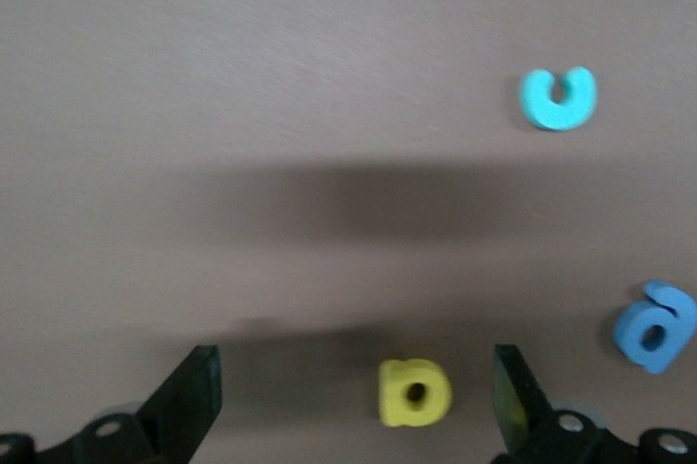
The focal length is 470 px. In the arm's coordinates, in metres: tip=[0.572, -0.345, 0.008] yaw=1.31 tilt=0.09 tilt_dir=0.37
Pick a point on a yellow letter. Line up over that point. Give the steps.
Yellow letter: pixel (414, 385)
Going straight down, the gripper lands at: (357, 330)
Offset right in the image ≈ 0.022 m
Offset up in the image ≈ -0.023 m
Image right, in the arm's axes = (cos(yaw), sin(yaw)) = (cos(1.31), sin(1.31)) = (0.258, 0.966)
Image up, in the arm's axes = (-sin(yaw), cos(yaw)) = (-0.966, 0.258)
Move = offset right * image right + offset up * image up = 0.022 * (0.258, 0.966) + (-0.023) * (-0.966, 0.258) = (0.028, 0.015) m
New position = tip + move = (0.572, -0.345) + (0.028, 0.015) = (0.600, -0.330) m
Length of the move = sqrt(0.028^2 + 0.015^2) = 0.032 m
Lined up before moving (within 0.02 m)? 0.032 >= 0.02, so no
